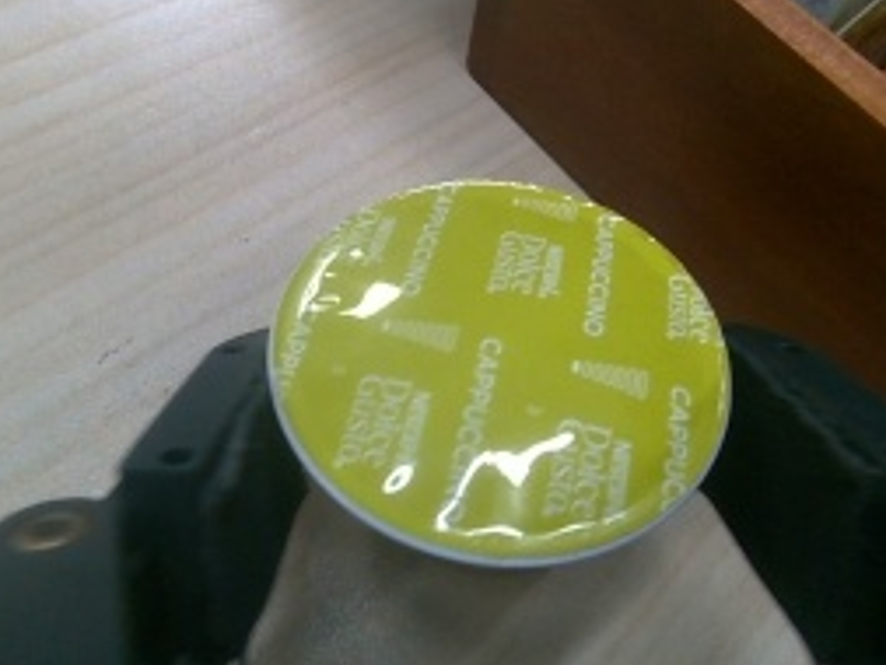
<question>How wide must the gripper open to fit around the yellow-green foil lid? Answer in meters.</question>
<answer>0.047</answer>
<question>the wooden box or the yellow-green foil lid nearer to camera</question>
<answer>yellow-green foil lid</answer>
